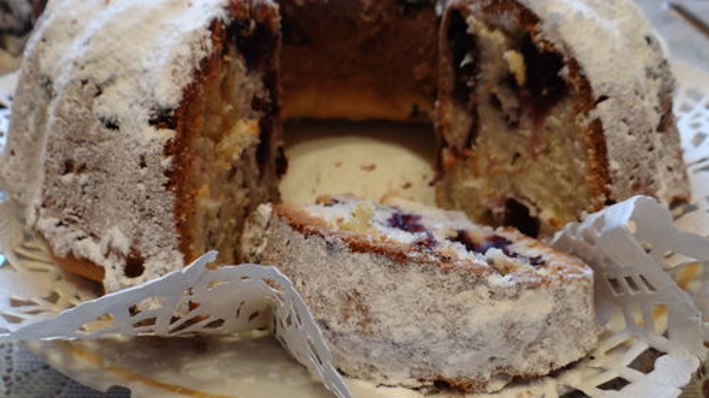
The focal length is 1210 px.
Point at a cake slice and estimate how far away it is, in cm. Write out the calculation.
Position in the image: (427, 293)
Edges: (243, 242), (594, 339)
Span in pixels = sqrt((594 - 243)^2 + (339 - 242)^2) = 364 px
Actual span ≈ 10.5 cm
Depth = focal length * actual span / span in pixels = 1210 * 10.5 / 364 = 34.9 cm
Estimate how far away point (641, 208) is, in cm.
35.3
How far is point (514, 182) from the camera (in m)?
0.417
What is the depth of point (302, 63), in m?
0.485
